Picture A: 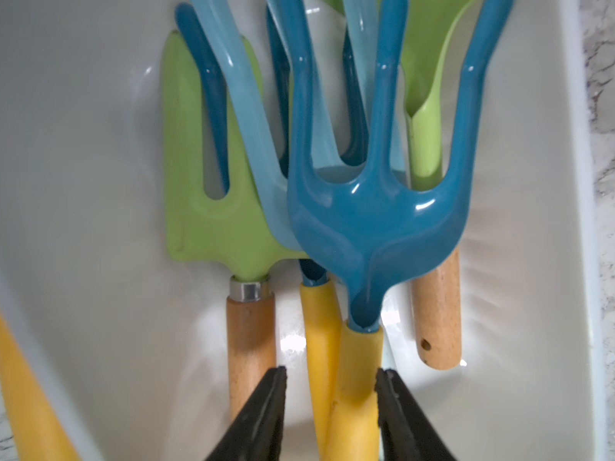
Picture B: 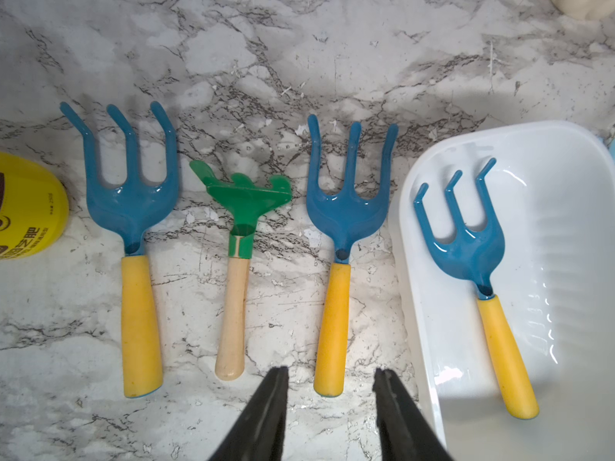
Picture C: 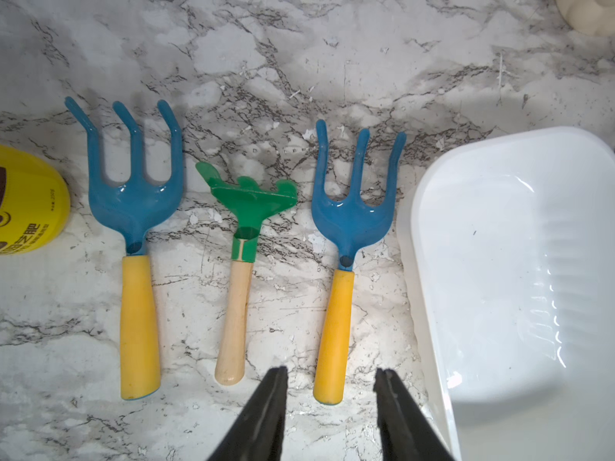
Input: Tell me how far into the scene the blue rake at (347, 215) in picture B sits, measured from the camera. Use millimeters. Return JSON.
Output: {"answer_mm": 223}
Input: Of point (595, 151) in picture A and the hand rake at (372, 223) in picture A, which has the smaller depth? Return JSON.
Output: {"answer": "hand rake at (372, 223) in picture A"}
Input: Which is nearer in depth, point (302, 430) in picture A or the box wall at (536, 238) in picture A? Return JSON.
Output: {"answer": "box wall at (536, 238) in picture A"}
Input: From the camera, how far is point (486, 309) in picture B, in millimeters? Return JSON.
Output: {"answer_mm": 214}
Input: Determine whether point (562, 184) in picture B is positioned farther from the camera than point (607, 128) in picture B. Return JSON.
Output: {"answer": false}
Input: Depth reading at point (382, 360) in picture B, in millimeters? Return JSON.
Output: {"answer_mm": 231}
